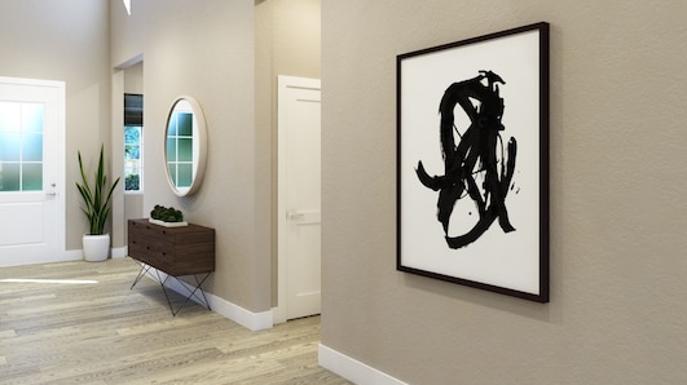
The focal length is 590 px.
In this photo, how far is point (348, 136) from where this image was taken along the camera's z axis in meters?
3.12

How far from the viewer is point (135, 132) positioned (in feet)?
24.0

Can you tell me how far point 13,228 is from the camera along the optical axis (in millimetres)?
6464

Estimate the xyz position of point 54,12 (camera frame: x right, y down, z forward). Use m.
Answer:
(-3.26, -2.04, 6.62)

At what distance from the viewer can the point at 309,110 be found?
14.2 feet

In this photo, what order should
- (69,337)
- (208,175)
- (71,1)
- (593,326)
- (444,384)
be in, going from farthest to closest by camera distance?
(71,1), (208,175), (69,337), (444,384), (593,326)

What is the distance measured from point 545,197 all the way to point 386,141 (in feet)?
3.08

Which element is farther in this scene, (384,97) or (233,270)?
(233,270)

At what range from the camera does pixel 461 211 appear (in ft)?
8.06

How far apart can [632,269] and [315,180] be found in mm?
2751

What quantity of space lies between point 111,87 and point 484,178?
19.1ft

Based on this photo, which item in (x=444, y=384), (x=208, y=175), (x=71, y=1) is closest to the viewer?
(x=444, y=384)

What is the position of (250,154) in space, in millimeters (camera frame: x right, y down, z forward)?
(-645, -265, 4072)

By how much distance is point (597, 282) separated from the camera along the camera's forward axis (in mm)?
2010

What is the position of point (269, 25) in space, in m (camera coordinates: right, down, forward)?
(-0.51, -1.15, 4.04)

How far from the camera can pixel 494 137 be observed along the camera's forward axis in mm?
2308

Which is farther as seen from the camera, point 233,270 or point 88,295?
point 88,295

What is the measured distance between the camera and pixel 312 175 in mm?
4373

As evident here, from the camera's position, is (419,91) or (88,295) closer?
(419,91)

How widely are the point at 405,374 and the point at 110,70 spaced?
568 centimetres

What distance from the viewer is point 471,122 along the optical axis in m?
2.40

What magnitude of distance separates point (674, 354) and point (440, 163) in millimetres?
1127

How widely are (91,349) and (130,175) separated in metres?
3.98
